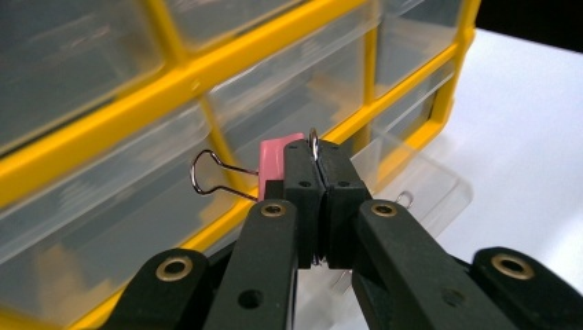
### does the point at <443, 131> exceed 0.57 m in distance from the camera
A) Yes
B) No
B)

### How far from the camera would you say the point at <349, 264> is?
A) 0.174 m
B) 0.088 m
B)

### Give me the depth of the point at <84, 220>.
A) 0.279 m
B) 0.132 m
B)

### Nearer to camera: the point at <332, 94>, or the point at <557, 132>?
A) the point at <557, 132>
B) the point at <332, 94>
B)

